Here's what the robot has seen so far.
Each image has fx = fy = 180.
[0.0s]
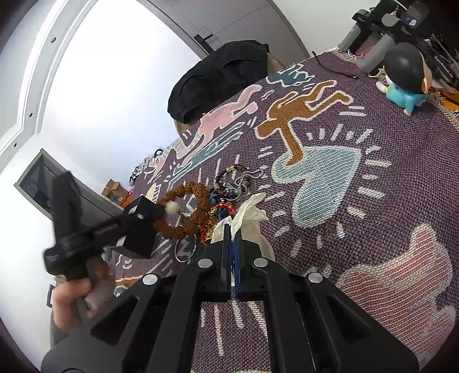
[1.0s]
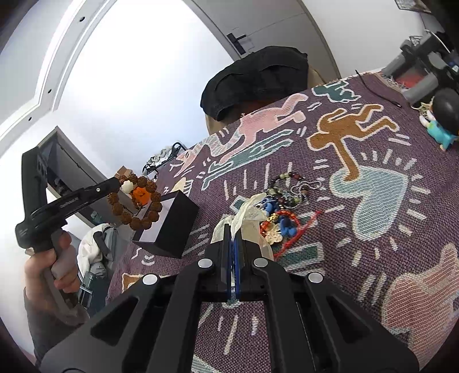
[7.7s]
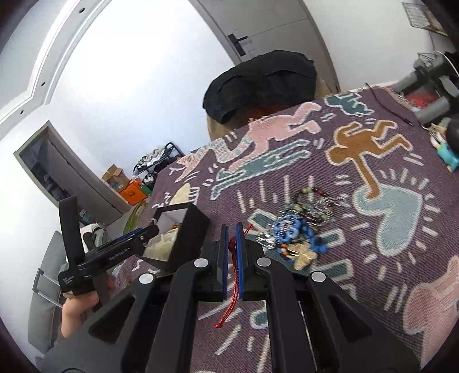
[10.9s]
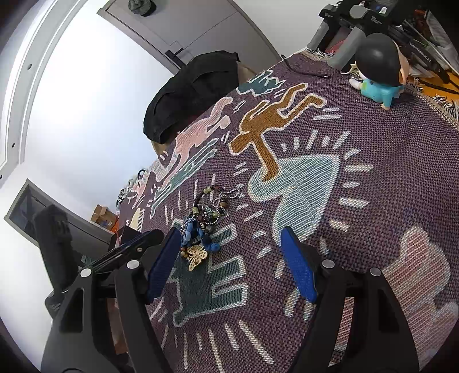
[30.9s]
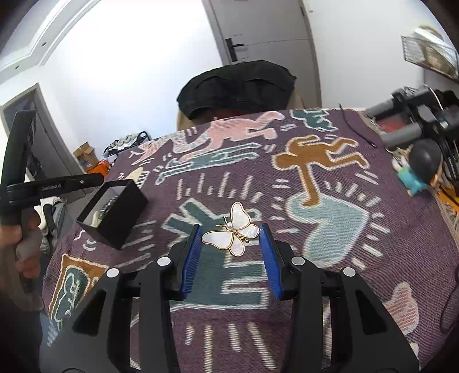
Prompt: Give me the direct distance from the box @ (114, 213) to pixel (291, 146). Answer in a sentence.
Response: It's about 34.5 cm.

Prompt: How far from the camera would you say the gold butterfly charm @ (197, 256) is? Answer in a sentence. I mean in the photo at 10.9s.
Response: I'd estimate 20.4 cm.

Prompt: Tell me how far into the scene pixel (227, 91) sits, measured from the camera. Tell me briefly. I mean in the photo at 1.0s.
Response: 62.1 cm, roughly.

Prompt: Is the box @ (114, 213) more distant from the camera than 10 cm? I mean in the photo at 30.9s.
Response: Yes

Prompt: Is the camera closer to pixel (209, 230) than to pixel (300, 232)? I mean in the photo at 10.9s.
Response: No

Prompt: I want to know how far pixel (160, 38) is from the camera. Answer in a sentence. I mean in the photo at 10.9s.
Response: Pixel (160, 38) sits about 107.4 cm away.

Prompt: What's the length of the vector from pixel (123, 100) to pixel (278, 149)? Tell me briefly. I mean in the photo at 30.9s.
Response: 197.3 cm

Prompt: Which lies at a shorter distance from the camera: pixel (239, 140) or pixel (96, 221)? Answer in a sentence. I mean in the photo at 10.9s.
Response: The nearer one is pixel (239, 140).

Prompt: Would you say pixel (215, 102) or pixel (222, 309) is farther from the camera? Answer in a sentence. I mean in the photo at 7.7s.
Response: Pixel (215, 102), it's more distant.

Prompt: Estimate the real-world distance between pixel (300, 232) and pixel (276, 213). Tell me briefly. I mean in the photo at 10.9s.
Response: Roughly 3.7 cm in a straight line.

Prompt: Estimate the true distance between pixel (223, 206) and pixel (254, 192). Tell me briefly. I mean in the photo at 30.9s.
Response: Approximately 5.2 cm.

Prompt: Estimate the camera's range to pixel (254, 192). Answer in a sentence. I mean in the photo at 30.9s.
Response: Pixel (254, 192) sits about 26.7 cm away.

